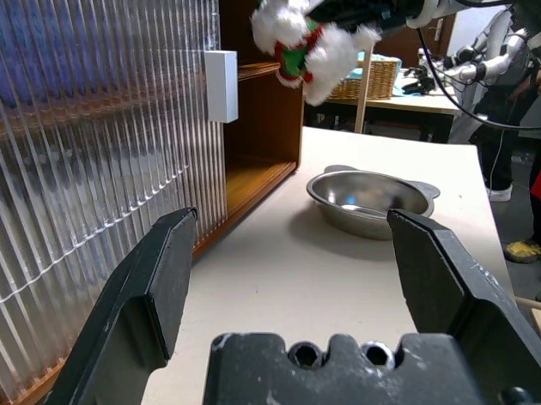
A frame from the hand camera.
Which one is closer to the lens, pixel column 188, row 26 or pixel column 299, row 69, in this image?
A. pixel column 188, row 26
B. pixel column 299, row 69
A
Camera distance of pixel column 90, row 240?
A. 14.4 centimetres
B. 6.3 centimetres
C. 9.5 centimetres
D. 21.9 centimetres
D
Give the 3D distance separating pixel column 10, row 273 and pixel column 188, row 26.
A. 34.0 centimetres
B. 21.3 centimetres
B
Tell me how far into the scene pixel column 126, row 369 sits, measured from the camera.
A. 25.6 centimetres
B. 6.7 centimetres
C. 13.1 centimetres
B
